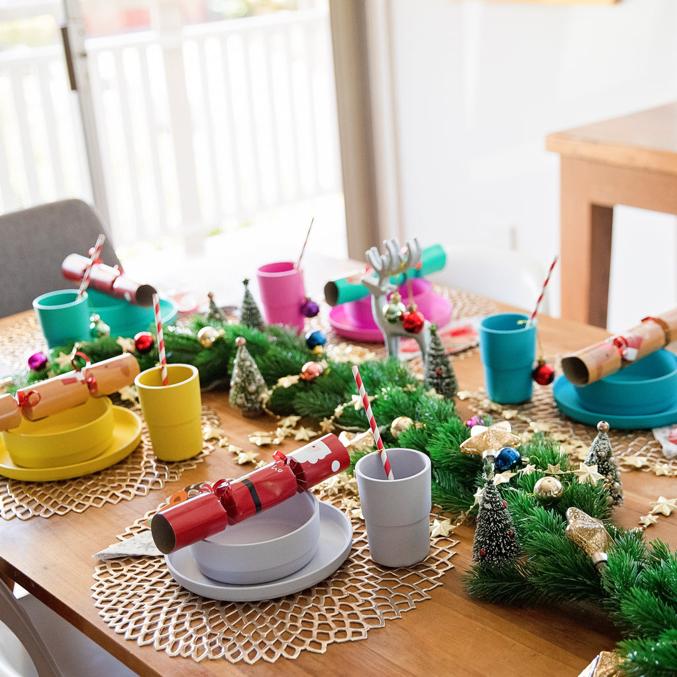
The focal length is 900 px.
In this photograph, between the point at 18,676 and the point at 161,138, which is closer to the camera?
the point at 18,676

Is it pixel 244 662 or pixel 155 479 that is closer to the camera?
pixel 244 662

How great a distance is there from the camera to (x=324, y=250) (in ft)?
15.4

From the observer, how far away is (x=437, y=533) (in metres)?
0.92

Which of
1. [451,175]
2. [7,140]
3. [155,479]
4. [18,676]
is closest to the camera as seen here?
[18,676]

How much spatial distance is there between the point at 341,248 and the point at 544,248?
181 cm

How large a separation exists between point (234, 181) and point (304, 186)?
0.45m

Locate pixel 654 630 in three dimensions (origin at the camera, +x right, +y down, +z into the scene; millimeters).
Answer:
(240, 222, 686)

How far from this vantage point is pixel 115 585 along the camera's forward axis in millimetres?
879

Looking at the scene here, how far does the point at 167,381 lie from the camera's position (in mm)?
1127

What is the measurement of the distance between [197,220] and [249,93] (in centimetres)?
74

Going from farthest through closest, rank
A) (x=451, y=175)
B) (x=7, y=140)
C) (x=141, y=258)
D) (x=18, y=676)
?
(x=141, y=258) → (x=7, y=140) → (x=451, y=175) → (x=18, y=676)

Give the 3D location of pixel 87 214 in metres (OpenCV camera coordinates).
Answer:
(-0.57, -0.28, 2.02)

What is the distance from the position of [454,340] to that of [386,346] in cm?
15

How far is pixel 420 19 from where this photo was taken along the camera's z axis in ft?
10.6

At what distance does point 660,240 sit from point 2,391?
2.06 m

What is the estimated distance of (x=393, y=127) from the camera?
3.47 meters

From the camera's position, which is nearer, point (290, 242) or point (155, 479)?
point (155, 479)

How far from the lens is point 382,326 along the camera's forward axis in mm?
1292

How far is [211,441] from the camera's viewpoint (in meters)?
1.18

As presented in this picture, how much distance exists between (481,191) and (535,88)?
0.43 meters

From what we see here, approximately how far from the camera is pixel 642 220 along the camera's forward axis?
2766mm

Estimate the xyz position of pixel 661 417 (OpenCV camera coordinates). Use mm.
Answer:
(398, 97, 1111)
